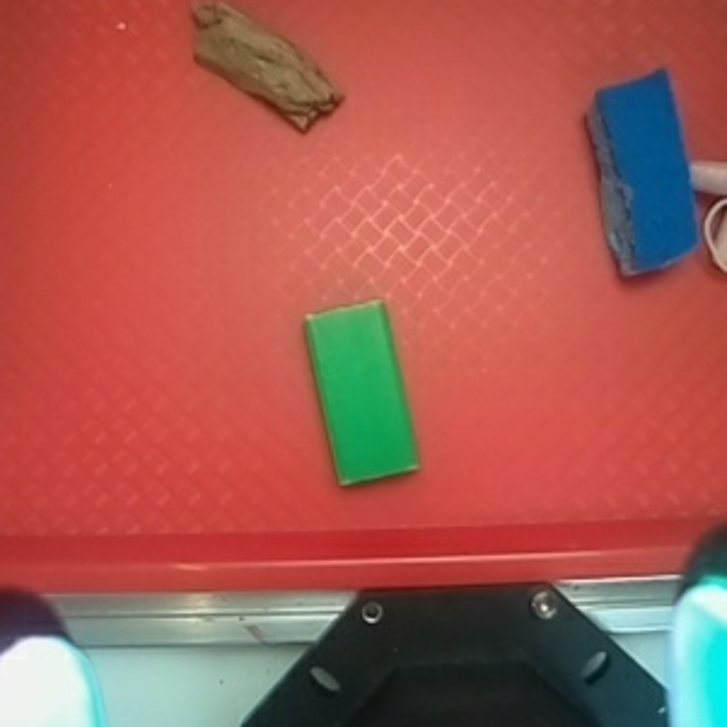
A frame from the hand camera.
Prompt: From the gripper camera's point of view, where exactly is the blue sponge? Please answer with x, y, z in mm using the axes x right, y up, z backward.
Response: (91, 70, -291)

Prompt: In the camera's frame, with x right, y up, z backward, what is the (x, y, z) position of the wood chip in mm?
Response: (-49, 113, -298)

